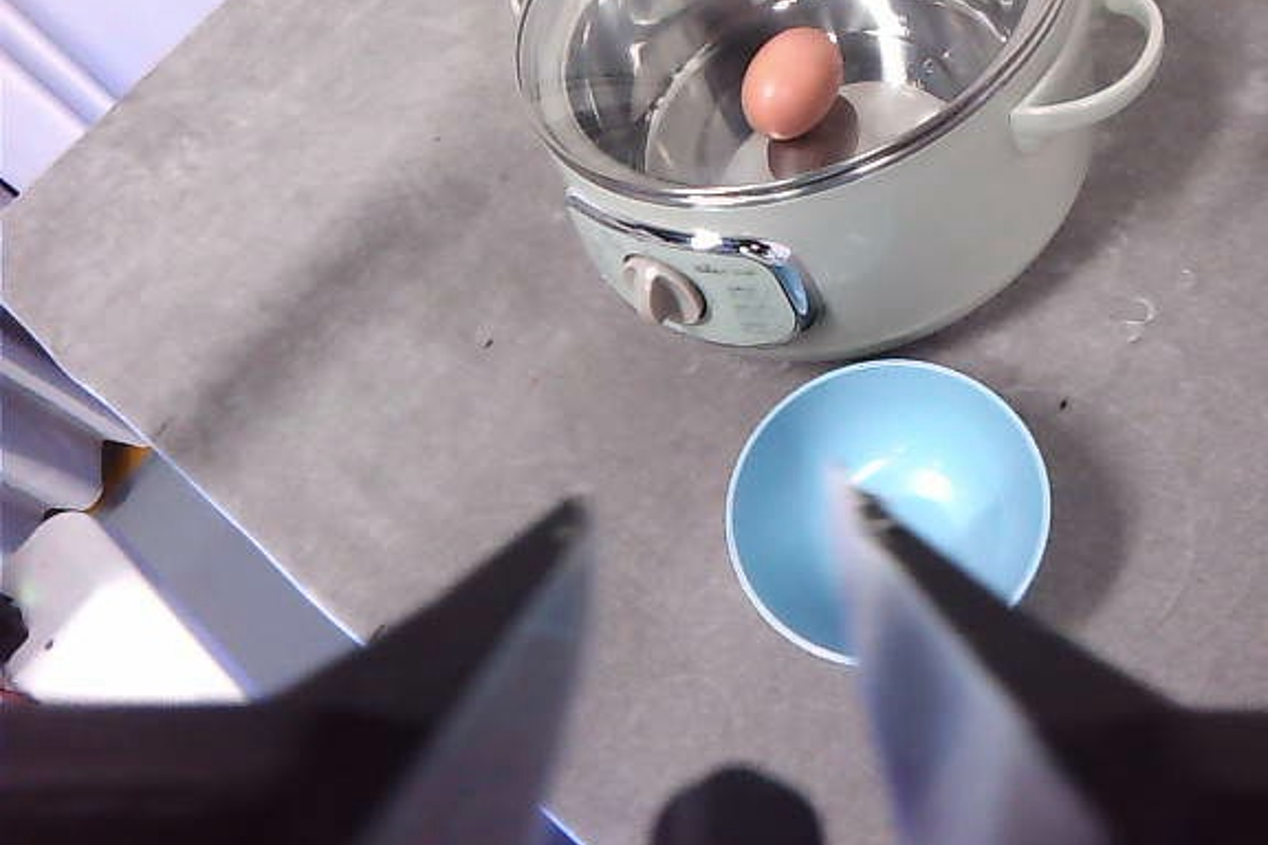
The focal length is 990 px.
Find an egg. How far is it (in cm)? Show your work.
Position in the image: (795, 71)
Endpoints: (750, 125), (833, 42)
Size in pixels = √((833 - 750)² + (125 - 42)²) = 117 px
Actual size ≈ 5.3 cm
Distance from the camera = focal length · actual size / size in pixels = 990 · 5.3 / 117 = 44.8 cm
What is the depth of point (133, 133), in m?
0.769
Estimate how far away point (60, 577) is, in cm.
55.1
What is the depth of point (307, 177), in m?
0.671
